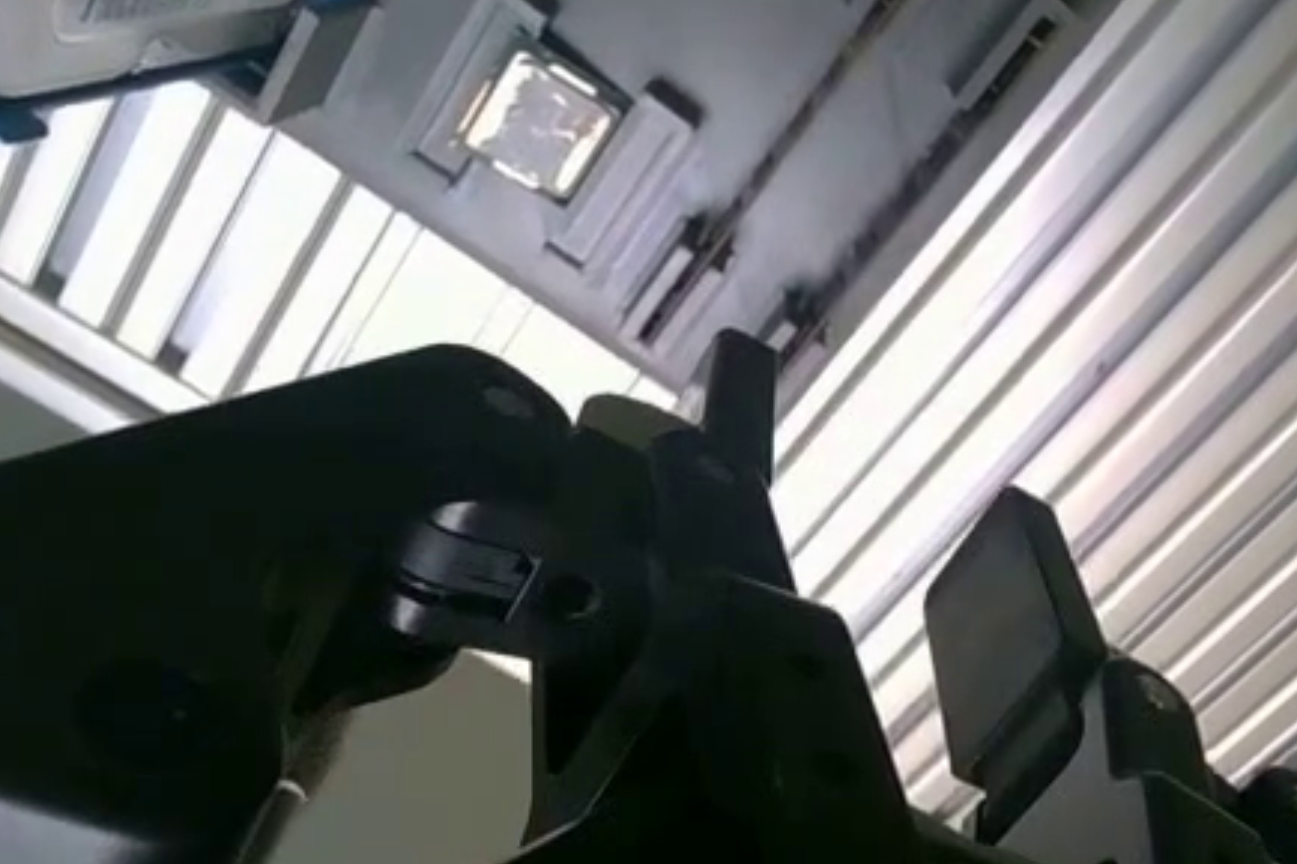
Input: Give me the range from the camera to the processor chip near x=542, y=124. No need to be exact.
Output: Close to 32 cm.
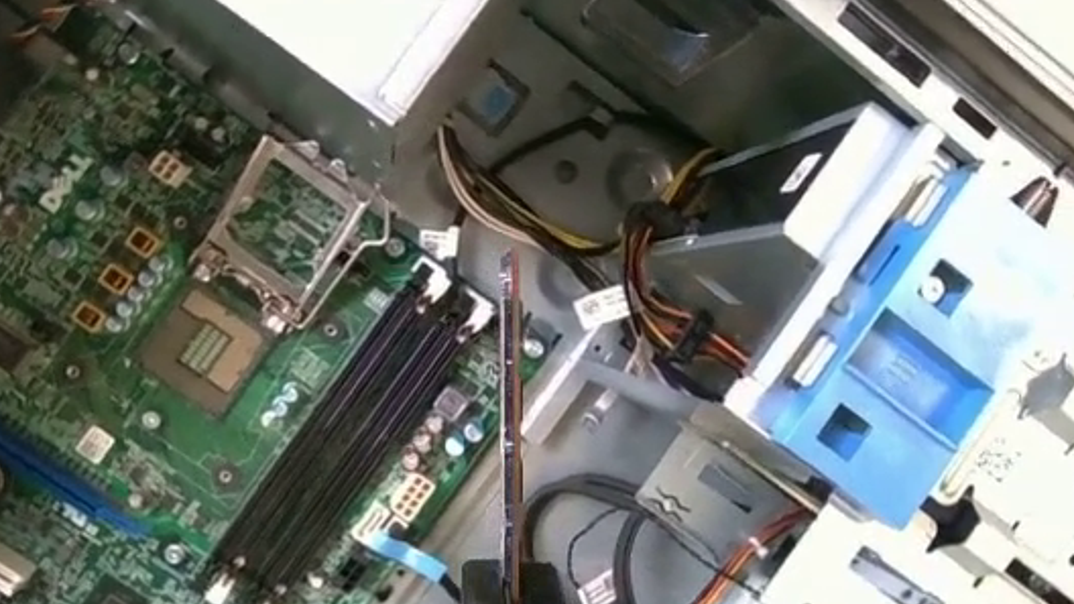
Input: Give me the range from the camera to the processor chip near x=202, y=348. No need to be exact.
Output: Close to 33 cm.
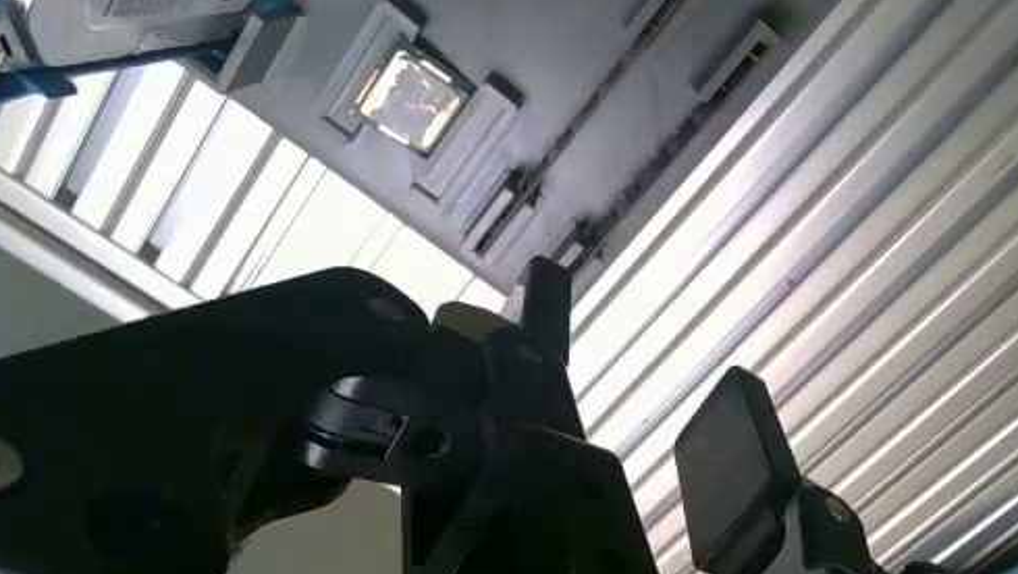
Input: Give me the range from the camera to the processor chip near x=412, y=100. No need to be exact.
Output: Close to 32 cm.
